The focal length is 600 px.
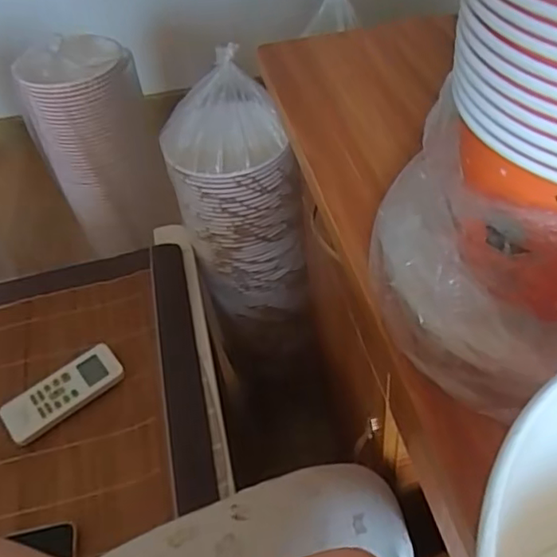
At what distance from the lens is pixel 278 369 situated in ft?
3.538

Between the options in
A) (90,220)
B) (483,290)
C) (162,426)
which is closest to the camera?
(483,290)

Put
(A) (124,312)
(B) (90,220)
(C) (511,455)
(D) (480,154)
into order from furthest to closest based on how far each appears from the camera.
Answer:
(B) (90,220)
(A) (124,312)
(D) (480,154)
(C) (511,455)

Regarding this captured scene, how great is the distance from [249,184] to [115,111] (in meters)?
0.362

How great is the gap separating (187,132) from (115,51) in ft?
1.053

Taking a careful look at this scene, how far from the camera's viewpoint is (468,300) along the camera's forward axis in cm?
31.8

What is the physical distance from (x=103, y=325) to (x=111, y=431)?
14.6 cm

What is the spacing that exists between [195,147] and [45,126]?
35.7cm

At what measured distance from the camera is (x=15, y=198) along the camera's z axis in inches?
75.02

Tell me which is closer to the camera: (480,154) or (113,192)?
(480,154)

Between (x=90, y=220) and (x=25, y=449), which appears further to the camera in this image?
(x=90, y=220)

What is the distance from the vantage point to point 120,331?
0.797m

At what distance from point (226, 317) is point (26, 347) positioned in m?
0.288

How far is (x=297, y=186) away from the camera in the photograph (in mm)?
836

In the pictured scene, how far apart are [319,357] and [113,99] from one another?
1.761ft

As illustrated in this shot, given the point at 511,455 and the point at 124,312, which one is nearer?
the point at 511,455

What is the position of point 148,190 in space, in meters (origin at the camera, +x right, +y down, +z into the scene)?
(-0.232, -0.165, 1.117)

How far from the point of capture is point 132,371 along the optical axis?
755mm

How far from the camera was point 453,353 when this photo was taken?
13.03 inches

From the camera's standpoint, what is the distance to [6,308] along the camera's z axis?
0.851m

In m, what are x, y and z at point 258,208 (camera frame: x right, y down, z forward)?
(-0.024, -0.094, 0.786)

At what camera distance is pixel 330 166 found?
49.0cm

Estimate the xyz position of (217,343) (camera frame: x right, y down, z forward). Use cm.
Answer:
(-10.5, 11.2, 111.5)
